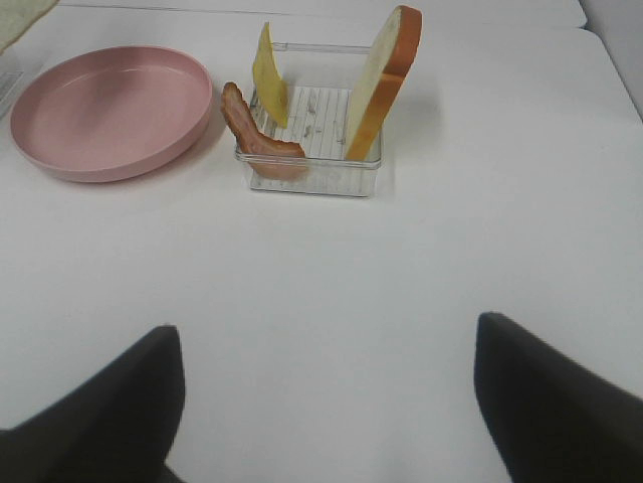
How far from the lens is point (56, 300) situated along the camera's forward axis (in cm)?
40.7

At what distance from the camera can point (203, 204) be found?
1.553ft

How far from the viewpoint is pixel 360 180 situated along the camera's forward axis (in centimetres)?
46.2

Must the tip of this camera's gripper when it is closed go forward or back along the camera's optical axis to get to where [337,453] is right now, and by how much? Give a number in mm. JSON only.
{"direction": "forward", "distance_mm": 209}

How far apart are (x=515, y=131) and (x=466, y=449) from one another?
33.9cm

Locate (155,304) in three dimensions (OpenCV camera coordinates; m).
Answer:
(-0.133, 0.065, 0.404)

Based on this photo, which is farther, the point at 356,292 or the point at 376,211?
the point at 376,211

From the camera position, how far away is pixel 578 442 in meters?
0.08

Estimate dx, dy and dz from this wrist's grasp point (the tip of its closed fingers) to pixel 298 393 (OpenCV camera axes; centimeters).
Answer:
(-1.6, 8.9, 23.5)

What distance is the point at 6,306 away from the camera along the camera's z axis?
40.4 cm

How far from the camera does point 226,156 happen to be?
1.692ft

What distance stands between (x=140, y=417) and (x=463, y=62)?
2.004 feet

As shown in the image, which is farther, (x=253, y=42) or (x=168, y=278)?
(x=253, y=42)

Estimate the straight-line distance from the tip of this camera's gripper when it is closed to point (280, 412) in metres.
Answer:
0.25

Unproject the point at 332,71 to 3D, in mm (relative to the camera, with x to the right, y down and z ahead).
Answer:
(12, -173, 576)

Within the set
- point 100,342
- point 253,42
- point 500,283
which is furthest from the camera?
point 253,42

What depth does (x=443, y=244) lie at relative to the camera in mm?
440

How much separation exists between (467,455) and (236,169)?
324 millimetres

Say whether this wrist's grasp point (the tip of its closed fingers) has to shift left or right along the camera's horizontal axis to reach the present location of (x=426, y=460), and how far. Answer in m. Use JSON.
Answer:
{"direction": "right", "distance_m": 0.067}

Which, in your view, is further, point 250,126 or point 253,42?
point 253,42

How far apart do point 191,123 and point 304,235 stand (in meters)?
0.19

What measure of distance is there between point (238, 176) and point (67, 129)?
0.20 metres

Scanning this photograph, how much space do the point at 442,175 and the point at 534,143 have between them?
0.367ft

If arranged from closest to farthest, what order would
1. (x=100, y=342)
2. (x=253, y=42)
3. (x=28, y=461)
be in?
(x=28, y=461), (x=100, y=342), (x=253, y=42)

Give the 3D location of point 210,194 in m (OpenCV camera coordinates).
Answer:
(-0.106, -0.027, 0.481)

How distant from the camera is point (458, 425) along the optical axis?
1.117 feet

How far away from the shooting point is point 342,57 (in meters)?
0.56
